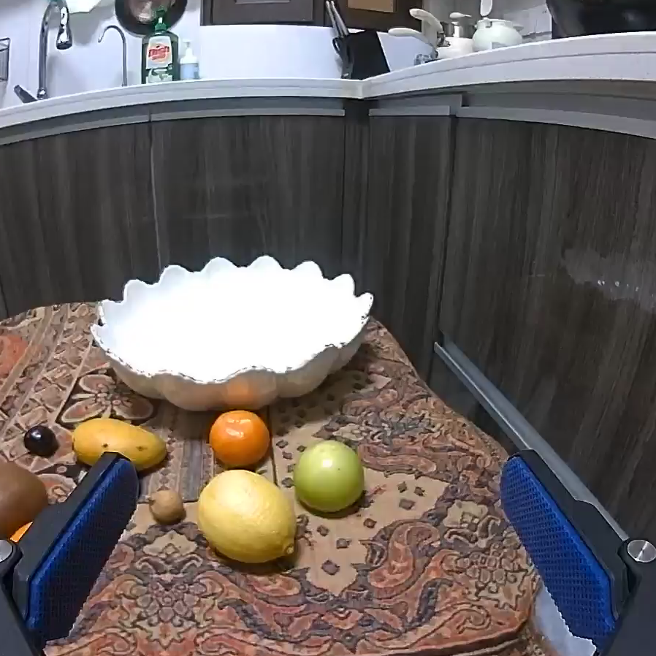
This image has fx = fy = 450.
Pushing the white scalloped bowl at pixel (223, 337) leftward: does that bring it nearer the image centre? no
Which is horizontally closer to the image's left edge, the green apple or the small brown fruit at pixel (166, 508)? the small brown fruit
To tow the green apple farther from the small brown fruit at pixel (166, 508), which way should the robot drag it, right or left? right
